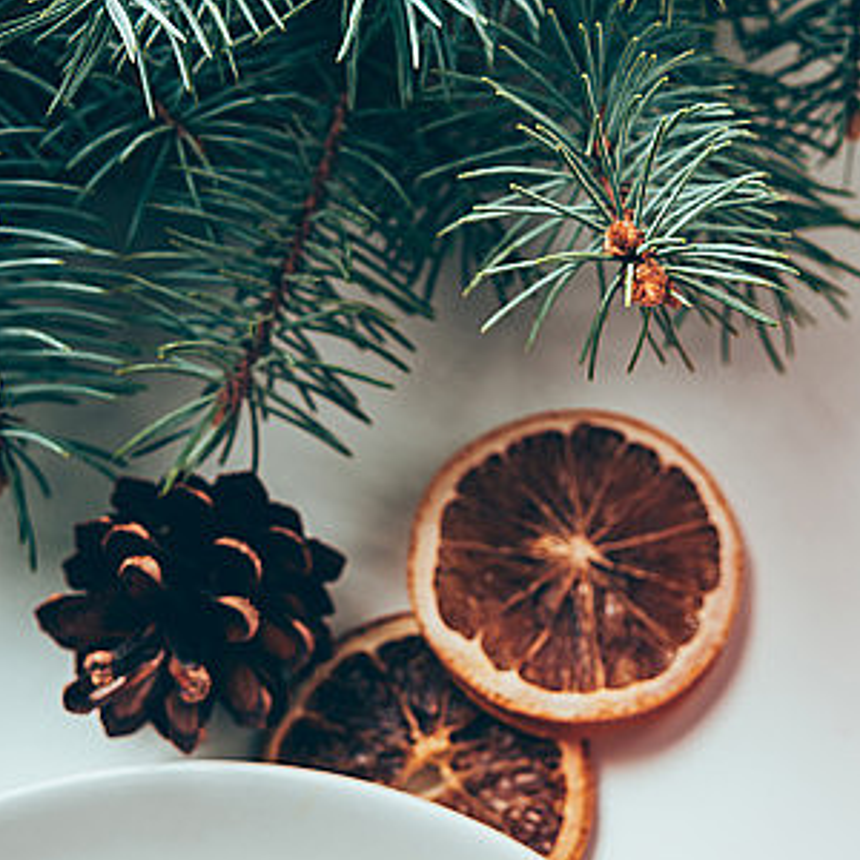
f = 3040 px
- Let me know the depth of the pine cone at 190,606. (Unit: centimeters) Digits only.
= 46.9
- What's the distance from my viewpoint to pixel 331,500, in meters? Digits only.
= 0.499
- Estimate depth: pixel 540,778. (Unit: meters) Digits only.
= 0.485
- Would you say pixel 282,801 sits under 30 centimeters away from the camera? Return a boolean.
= False
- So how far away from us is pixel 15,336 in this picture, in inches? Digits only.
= 17.8
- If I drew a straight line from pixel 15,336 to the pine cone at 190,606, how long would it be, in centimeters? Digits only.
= 4.9
